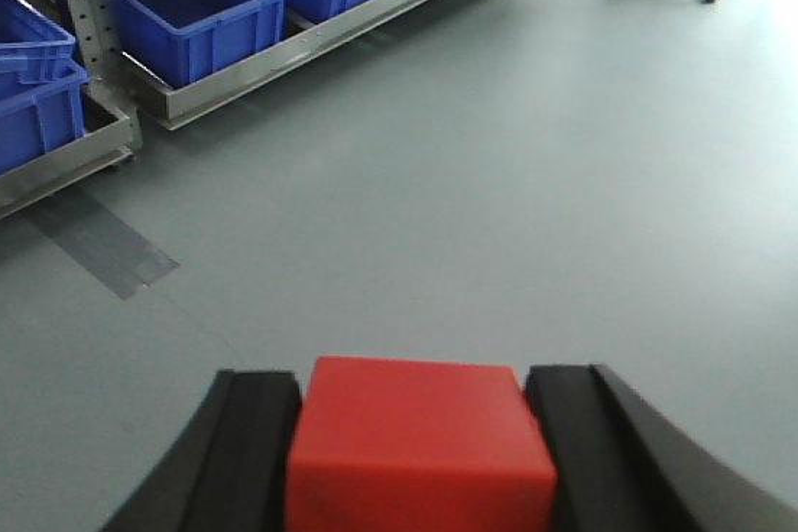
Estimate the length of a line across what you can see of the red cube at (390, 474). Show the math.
Physical span ≈ 3.6 cm
Edge pixels: (286, 474), (557, 474)
Span in the image = 557 − 286 = 271 px
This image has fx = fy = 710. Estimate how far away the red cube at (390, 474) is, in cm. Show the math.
Distance = focal length × physical span ÷ span in the image = 710 × 3.6 ÷ 271 = 9.4 cm
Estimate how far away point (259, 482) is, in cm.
9.3
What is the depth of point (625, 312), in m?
1.488
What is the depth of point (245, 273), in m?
1.509
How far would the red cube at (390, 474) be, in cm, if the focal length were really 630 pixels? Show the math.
Distance = focal length × physical span ÷ span in the image = 630 × 3.6 ÷ 271 = 8.4 cm
